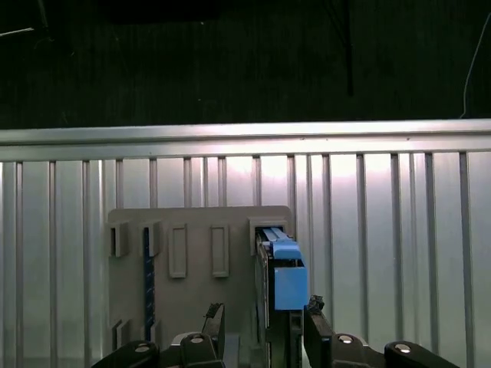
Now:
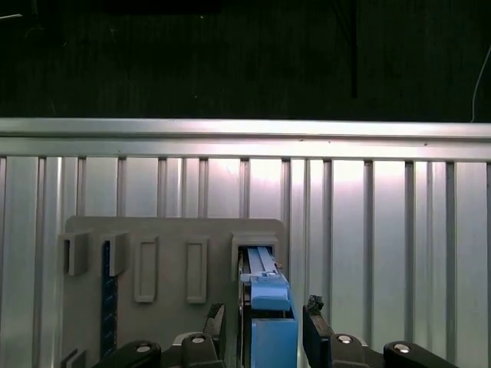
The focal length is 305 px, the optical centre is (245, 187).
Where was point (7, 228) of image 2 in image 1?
[59, 220]
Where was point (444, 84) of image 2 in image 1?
[435, 80]
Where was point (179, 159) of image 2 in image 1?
[201, 158]
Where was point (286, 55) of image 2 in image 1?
[284, 57]
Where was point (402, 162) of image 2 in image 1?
[388, 155]
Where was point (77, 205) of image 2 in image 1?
[117, 199]
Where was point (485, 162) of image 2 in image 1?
[458, 152]
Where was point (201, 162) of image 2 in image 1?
[219, 160]
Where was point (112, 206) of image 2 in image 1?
[146, 200]
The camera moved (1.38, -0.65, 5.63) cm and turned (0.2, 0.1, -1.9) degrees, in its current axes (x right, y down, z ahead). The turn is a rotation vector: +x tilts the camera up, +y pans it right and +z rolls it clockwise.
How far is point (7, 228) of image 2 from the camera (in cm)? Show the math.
Same point in image 1: (59, 220)
Lens distortion: small
Corrected for the turn = (59, 220) rotated by (-0.2, -0.1, 1.9) degrees = (57, 215)
Shift in x = 57 - 7 = 50 px
Pixels from centre = 57 - 245 = -188 px
Depth = (focal length × move right - pixels from centre × move ahead) / shift = (305 × 1.38 - (-188) × 5.63) / 50 = (420.9 - (-1058.44)) / 50 = 1479.34 / 50 = 29.6 cm
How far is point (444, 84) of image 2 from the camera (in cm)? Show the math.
Same point in image 1: (435, 80)
Lens distortion: small
Corrected for the turn = (435, 80) rotated by (-0.2, -0.1, 1.9) degrees = (437, 88)
Shift in x = 437 - 444 = -7 px, too small to triangulate
Depth ≈ 109.9 cm
